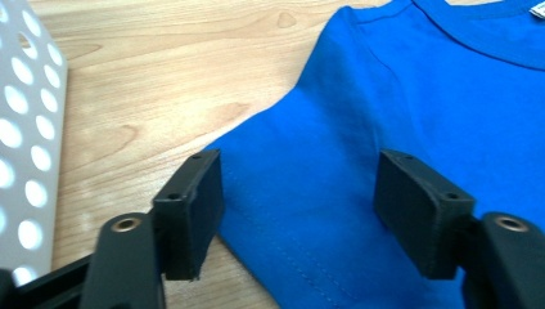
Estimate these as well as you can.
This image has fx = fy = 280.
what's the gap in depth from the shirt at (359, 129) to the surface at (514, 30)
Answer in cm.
5.6 cm
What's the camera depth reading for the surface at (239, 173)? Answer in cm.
10.0 cm
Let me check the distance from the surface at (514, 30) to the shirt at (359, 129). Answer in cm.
13.9 cm
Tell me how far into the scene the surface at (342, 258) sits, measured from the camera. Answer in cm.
8.5 cm
